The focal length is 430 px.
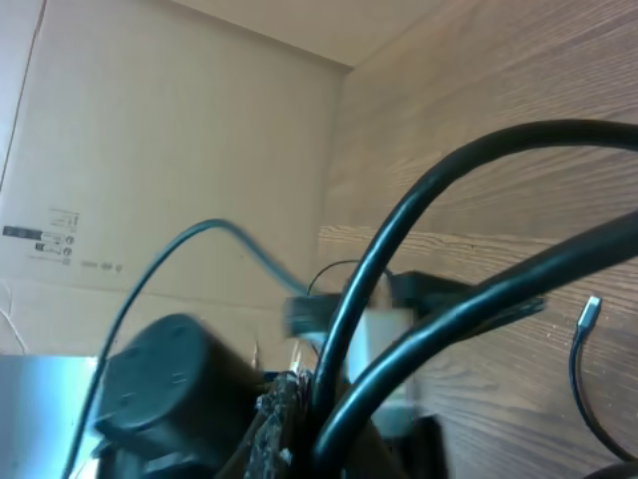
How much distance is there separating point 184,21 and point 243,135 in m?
0.26

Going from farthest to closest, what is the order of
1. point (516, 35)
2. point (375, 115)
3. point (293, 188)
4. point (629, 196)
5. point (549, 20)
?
point (293, 188) > point (375, 115) > point (516, 35) > point (549, 20) > point (629, 196)

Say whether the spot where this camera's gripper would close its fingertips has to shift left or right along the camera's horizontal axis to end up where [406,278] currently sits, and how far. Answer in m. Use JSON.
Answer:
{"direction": "right", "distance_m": 0.051}

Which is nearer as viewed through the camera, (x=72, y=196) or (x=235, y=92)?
(x=72, y=196)

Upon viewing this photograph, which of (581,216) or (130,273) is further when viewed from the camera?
(130,273)

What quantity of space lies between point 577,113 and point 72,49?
907mm

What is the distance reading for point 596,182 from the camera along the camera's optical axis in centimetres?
39.1

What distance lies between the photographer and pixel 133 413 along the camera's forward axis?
0.633ft

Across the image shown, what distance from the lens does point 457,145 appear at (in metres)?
0.59

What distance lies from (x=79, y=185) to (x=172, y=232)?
0.20 metres

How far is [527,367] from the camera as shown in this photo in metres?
0.43

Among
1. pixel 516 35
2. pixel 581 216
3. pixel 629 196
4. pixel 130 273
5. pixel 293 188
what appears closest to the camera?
pixel 629 196

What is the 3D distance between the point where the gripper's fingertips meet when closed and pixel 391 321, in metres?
0.09

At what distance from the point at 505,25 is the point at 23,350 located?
1022 mm

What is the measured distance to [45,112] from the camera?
0.86 metres

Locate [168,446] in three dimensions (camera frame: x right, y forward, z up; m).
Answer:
(-0.069, 0.198, -0.095)

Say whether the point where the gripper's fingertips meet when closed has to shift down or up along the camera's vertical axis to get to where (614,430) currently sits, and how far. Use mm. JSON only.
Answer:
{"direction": "down", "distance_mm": 120}

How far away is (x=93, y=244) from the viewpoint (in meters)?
0.90

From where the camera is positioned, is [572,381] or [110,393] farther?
[572,381]

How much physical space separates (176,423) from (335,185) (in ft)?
2.77

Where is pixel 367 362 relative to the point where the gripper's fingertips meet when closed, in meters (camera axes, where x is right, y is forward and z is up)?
(0.018, 0.070, -0.013)

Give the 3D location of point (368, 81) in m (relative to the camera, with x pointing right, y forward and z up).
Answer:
(0.108, 0.924, 0.339)

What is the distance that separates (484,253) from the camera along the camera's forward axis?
514mm

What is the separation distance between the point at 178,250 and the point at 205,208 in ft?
0.36

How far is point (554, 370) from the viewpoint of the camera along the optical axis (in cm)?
40.0

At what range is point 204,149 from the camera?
956mm

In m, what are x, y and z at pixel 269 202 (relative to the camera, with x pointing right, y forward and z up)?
(-0.116, 1.013, 0.086)
